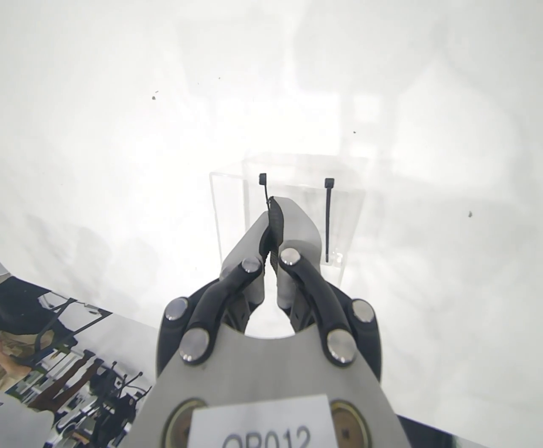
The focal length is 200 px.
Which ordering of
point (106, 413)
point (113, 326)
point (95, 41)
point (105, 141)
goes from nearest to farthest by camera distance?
point (95, 41) < point (105, 141) < point (113, 326) < point (106, 413)

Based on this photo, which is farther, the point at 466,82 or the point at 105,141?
the point at 105,141

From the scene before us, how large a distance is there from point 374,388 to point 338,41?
0.495 ft

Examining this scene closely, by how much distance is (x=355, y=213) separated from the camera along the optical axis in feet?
0.479

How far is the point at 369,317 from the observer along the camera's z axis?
0.225 feet

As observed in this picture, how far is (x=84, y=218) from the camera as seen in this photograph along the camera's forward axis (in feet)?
0.834

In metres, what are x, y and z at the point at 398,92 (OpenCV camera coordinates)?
(0.069, -0.067, 0.107)

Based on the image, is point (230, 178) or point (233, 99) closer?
point (233, 99)

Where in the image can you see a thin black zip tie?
(264, 182)

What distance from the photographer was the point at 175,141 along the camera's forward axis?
0.528 feet

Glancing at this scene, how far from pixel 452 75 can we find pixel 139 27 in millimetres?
193

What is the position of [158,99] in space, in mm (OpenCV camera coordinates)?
(-91, -89, 147)

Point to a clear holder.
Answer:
(230, 200)

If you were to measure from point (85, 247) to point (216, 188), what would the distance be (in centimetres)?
28.1

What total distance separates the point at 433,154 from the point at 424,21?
0.218 feet

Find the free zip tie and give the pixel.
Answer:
(327, 220)

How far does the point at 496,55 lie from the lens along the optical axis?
0.090 meters

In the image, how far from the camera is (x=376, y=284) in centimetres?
17.0

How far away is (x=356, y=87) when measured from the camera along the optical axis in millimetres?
111

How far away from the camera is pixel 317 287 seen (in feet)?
0.246
